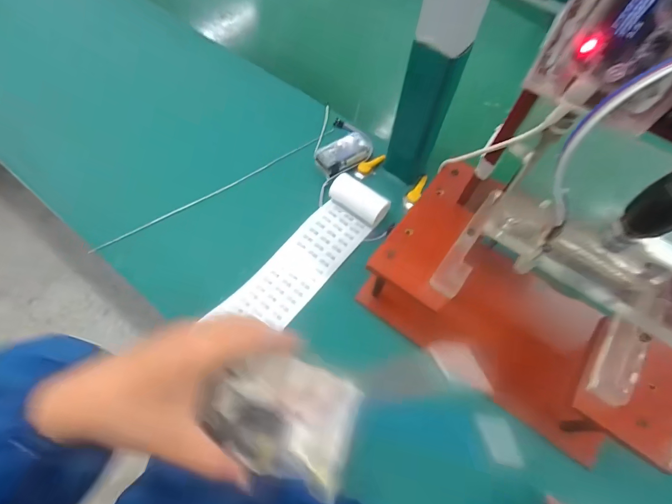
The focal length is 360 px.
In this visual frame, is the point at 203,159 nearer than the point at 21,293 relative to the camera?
Yes

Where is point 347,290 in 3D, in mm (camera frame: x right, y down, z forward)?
(13, 41, 383)

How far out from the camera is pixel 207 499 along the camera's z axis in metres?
0.441

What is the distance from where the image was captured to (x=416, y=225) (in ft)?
1.065

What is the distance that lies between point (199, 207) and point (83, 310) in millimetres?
941

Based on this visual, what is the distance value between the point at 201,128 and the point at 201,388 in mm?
825

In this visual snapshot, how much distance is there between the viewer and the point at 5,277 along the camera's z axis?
115.6 centimetres

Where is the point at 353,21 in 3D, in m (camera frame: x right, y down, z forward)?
(0.051, -0.665, 1.050)

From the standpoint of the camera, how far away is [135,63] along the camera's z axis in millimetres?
776

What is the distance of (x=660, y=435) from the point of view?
249mm

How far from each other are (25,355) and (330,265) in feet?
0.868

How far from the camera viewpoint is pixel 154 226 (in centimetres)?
44.4

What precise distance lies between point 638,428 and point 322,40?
3.753 ft

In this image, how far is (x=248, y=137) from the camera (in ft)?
3.345

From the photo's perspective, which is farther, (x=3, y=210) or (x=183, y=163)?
(x=3, y=210)

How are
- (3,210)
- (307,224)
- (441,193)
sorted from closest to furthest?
(441,193), (307,224), (3,210)

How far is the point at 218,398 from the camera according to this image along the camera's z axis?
257 mm

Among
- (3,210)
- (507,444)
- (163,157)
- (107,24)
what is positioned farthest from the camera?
(3,210)

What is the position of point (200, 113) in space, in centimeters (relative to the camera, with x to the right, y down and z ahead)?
(-34.2, -35.0, 91.6)

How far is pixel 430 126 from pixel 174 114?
72.5cm

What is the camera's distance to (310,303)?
0.381 m

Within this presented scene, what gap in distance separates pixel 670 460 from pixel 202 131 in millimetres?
995
